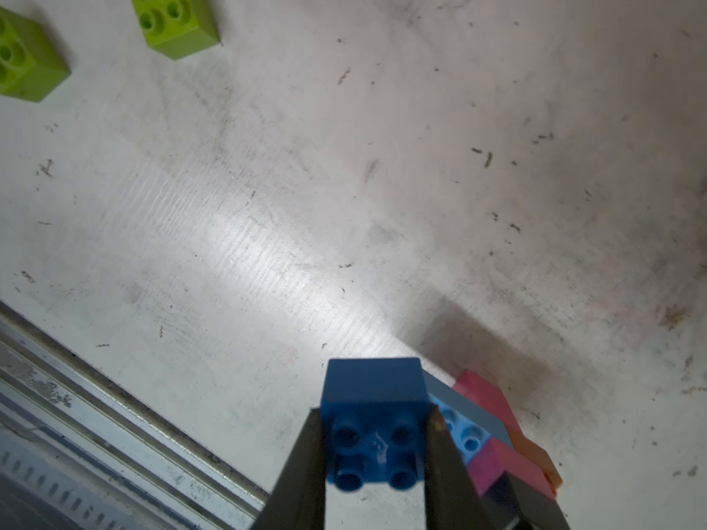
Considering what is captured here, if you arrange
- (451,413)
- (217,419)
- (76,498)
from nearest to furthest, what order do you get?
(451,413) → (217,419) → (76,498)

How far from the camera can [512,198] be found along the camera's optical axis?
17.8 cm

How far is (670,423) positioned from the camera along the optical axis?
19.9 centimetres

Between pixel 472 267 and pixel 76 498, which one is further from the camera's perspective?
pixel 76 498

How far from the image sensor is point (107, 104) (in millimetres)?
192

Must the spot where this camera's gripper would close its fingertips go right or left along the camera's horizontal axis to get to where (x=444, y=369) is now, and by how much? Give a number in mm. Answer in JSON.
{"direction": "right", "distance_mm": 58}

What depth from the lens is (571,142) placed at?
16.7 cm

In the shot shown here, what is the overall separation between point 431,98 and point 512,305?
134mm

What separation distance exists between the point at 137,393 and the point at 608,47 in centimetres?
37.9

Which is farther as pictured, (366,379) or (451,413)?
(451,413)

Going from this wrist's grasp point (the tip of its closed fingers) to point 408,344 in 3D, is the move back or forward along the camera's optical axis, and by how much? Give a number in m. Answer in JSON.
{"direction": "forward", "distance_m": 0.111}

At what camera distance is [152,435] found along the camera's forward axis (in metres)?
0.245

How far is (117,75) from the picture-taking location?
18.7cm

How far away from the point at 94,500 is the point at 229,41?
1.145 feet

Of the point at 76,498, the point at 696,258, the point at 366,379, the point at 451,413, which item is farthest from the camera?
the point at 76,498

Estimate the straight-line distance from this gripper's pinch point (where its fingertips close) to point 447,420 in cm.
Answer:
6.8

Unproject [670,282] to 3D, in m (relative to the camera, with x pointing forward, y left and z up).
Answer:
(0.178, -0.206, -0.011)

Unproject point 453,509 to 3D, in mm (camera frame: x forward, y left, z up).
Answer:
(62, -21, -48)

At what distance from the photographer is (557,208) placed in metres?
0.176

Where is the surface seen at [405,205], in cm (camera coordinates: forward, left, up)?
(18.6, -3.4, 3.6)

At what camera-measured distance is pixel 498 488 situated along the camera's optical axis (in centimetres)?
12.9

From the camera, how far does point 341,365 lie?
104 millimetres

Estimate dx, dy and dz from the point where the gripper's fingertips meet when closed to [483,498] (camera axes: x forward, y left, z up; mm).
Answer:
(36, -51, -50)

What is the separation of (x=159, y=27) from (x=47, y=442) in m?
0.302

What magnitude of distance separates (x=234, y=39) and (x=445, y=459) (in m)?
0.217

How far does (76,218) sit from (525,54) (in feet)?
0.976

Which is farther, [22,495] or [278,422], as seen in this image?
[22,495]
